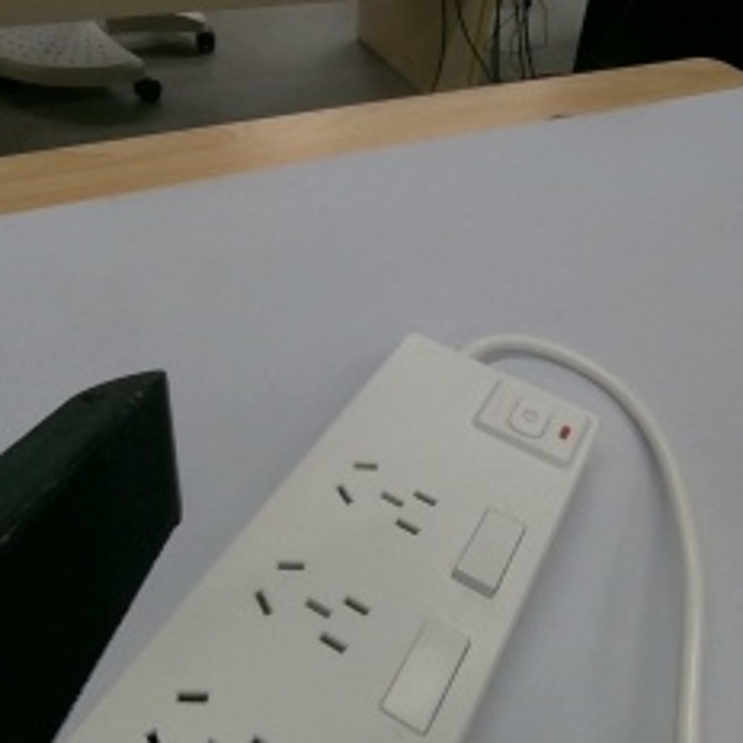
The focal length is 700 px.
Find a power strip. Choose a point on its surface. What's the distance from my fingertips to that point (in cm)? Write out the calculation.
Where the fingertips would meet: pixel (460, 405), depth ≈ 11.4 cm
Power strip: pixel (331, 638), depth ≈ 19.5 cm
Ahead = object depth − fingertip depth = 19.5 − 11.4 = 8.1 cm
Right of the fingertips ≈ -2.9 cm
Down from the fingertips ≈ 7.1 cm
Distance = √(ahead² + right² + down²) = √(8.1² + (-2.9)² + 7.1²) = 11.2 cm
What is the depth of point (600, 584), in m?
0.242
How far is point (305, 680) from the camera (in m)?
0.186
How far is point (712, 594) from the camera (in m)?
0.244
